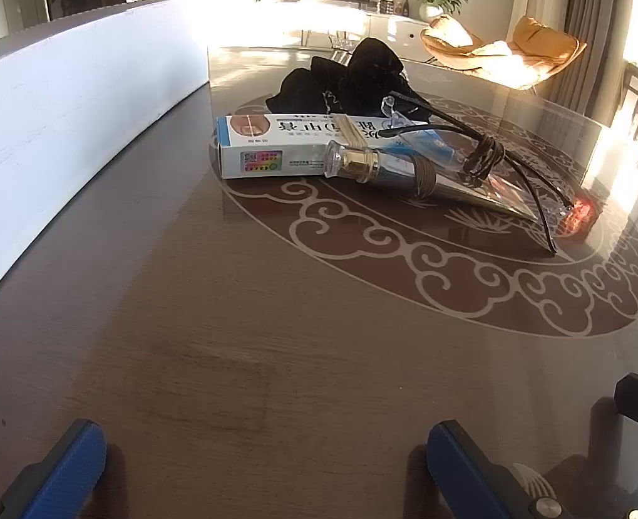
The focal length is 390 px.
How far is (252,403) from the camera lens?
0.416 ft

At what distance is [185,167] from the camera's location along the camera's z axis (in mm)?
237

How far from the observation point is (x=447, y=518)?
101 millimetres

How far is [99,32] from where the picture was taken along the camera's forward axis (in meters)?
0.197

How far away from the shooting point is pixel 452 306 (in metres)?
0.165

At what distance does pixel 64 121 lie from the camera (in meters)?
0.190

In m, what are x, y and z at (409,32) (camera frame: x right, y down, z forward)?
(0.761, -1.796, 2.603)

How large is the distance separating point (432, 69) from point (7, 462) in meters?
0.668

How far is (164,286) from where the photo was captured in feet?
0.532

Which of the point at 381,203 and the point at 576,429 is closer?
the point at 576,429

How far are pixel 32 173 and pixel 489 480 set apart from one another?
24.8cm

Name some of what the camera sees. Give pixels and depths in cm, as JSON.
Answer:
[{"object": "black cloth pouch", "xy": [354, 74], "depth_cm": 24.9}, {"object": "dark round table", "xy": [248, 318], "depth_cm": 15.3}]

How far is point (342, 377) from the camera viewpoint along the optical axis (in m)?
0.138

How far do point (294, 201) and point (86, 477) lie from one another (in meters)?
0.170

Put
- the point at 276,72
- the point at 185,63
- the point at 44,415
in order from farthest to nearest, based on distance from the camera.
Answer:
the point at 276,72
the point at 185,63
the point at 44,415

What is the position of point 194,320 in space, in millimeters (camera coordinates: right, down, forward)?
(-51, 25, 150)

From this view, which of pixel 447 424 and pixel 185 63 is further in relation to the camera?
pixel 185 63

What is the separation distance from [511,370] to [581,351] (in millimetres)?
50
